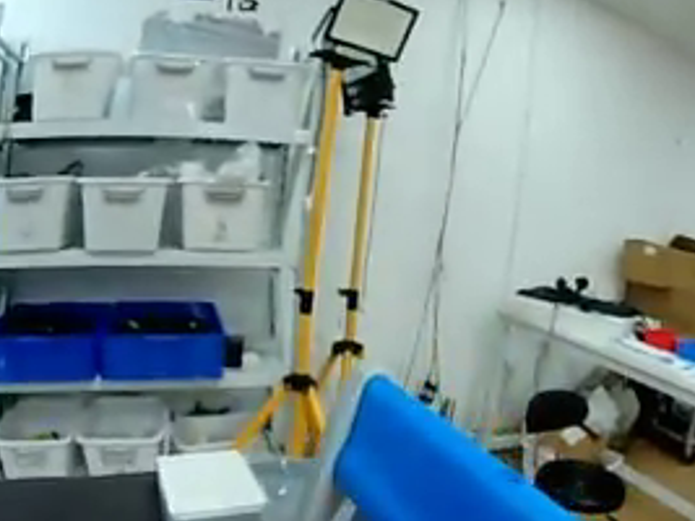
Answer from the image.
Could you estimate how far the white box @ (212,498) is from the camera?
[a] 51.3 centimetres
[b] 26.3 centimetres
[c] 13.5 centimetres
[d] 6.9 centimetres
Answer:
a
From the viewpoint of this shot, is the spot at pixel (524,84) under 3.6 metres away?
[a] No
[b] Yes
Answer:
b
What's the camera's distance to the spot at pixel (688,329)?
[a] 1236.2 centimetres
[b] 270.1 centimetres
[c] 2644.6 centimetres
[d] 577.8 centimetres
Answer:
b
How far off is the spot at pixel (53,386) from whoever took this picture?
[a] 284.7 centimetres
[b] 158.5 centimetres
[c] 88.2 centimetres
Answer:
b
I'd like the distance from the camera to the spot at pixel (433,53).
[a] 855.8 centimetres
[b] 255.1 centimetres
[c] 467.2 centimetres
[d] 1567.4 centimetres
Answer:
b
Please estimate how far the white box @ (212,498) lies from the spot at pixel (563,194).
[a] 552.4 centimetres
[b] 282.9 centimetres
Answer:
b
